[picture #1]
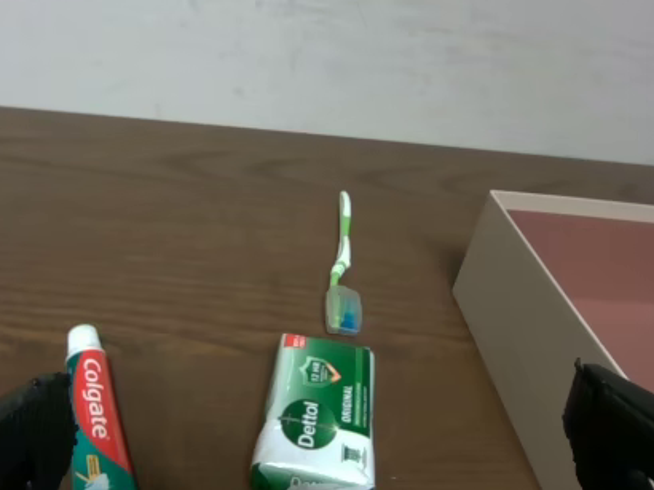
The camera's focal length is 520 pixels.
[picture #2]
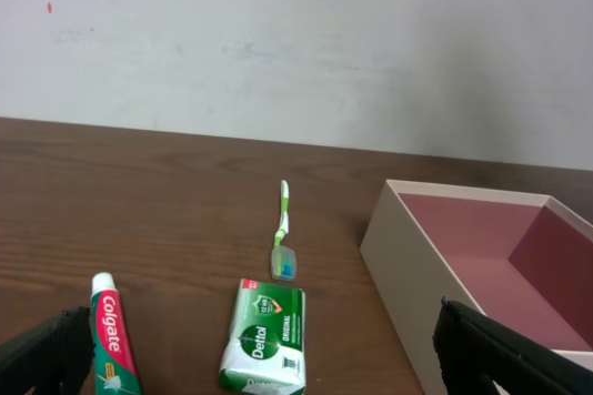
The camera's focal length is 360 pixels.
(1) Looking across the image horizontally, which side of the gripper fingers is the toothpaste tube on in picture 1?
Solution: left
